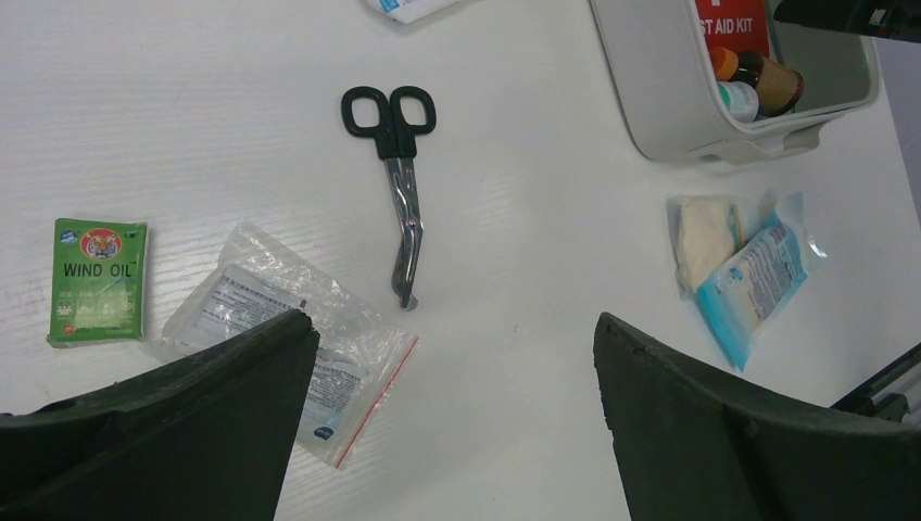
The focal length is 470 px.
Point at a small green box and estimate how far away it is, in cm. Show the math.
Location: (100, 249)
Endpoints: (94, 341), (102, 221)
Span in the image = √((102 − 94)² + (341 − 221)²) = 120 px
True span ≈ 5.6 cm
Depth = focal length × true span / span in the image = 470 × 5.6 / 120 = 21.9 cm
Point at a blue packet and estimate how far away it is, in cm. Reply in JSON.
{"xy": [746, 292], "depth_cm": 42.7}
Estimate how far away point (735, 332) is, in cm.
42.2
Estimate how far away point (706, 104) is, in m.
0.344
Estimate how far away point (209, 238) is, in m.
0.254
